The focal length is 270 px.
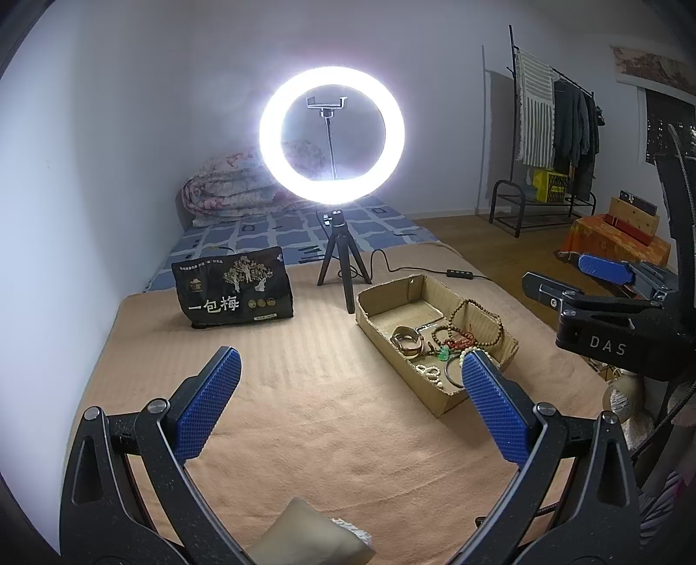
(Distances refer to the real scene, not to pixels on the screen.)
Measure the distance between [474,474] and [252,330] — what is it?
0.455 meters

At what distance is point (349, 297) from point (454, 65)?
2.039 meters

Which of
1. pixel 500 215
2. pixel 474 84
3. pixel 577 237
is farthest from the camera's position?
pixel 500 215

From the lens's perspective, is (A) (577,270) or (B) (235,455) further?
(A) (577,270)

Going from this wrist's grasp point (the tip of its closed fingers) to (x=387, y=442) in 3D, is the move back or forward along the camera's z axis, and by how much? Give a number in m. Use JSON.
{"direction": "forward", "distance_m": 0.164}

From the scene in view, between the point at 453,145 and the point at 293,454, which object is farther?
the point at 453,145

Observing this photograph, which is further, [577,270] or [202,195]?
[577,270]

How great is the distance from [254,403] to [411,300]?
366 mm

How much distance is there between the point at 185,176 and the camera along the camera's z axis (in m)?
1.162

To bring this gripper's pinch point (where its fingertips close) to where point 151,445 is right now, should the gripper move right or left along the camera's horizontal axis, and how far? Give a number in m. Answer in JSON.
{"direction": "left", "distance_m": 0.051}

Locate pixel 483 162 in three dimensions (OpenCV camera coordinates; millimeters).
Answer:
(1155, -950, 1936)

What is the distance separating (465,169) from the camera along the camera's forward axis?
1926mm

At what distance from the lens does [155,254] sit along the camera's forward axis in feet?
2.614

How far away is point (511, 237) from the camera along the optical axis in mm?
1707

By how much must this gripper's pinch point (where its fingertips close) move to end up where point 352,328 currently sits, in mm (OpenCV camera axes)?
(8, 69, 369)

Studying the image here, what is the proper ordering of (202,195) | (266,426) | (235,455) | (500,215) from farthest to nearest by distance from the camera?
1. (500,215)
2. (202,195)
3. (266,426)
4. (235,455)

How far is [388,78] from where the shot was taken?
1429mm

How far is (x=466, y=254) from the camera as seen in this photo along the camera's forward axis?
148.8 cm

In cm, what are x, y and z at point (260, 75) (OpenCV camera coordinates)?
(-51.6, -116.6, 119.4)

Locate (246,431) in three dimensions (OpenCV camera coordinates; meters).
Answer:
(-0.141, 0.219, 0.306)

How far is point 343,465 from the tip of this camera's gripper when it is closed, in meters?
0.243

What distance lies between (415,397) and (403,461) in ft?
0.349

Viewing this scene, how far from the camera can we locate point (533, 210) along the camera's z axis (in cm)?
206.5

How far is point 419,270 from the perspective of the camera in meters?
0.680

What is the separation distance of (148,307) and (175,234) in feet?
1.944

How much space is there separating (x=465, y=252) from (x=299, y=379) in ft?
4.628

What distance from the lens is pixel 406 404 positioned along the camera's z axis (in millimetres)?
345
